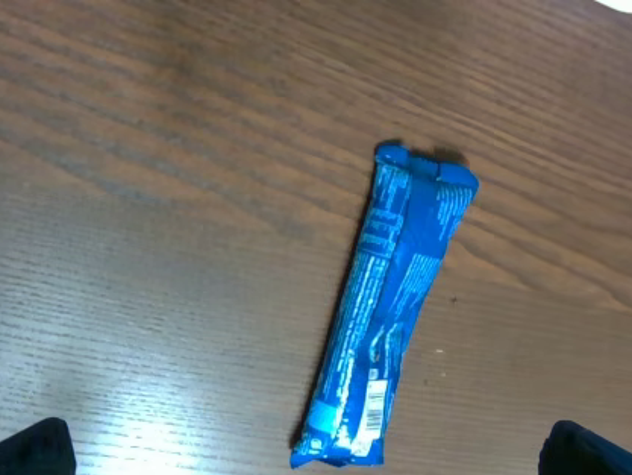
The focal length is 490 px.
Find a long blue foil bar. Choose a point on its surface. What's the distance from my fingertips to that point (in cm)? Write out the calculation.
Where the fingertips would meet: pixel (299, 449), depth ~ 9.5 cm
Long blue foil bar: pixel (426, 188), depth ~ 26.9 cm
Forward = object depth - fingertip depth = 26.9 - 9.5 = 17.4 cm
Right of the fingertips ~ 6.8 cm
Down from the fingertips ~ -8.1 cm
Straight-line distance = sqrt(forward**2 + right**2 + down**2) = sqrt(17.4**2 + 6.8**2 + (-8.1)**2) = 20.4 cm
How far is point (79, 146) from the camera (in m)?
0.242
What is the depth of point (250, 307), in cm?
28.5
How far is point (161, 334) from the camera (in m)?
0.275
